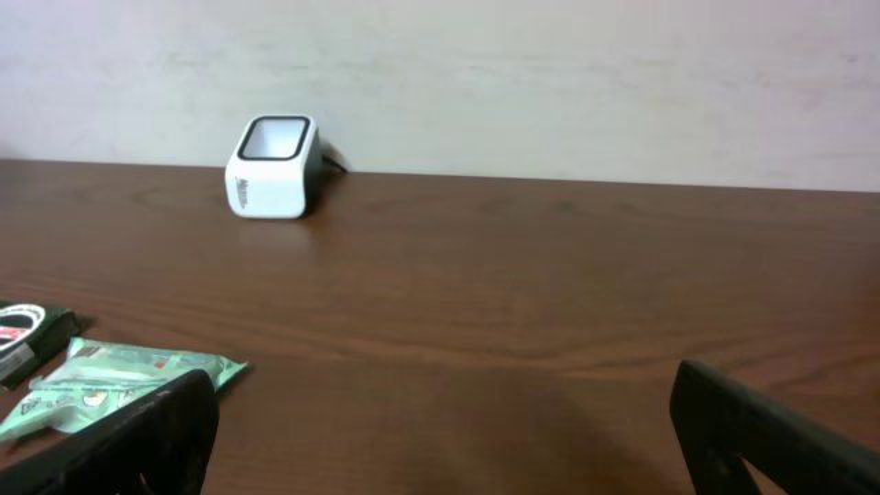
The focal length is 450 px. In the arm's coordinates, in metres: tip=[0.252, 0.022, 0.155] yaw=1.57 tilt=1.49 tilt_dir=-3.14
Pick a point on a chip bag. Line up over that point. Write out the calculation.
Chip bag: pixel (107, 373)
Going straight down, the gripper lands: below the picture
Error right in the picture: about -0.206 m
Error up in the picture: about 0.132 m
Picture right, in the arm's axes = (cos(yaw), sin(yaw)) = (cos(1.57), sin(1.57)) = (0.001, 1.000)
Picture up, in the arm's axes = (-sin(yaw), cos(yaw)) = (-1.000, 0.001)
Move = error right * picture right + error up * picture up = -0.206 * (0.001, 1.000) + 0.132 * (-1.000, 0.001) = (-0.132, -0.206) m
Goal = tip + move = (0.252, 0.022) + (-0.132, -0.206) = (0.120, -0.184) m
Distance to move = sqrt((-0.132)^2 + (-0.206)^2) = 0.245 m
Lined up before the move (within 0.02 m)? 0.245 >= 0.02, so no
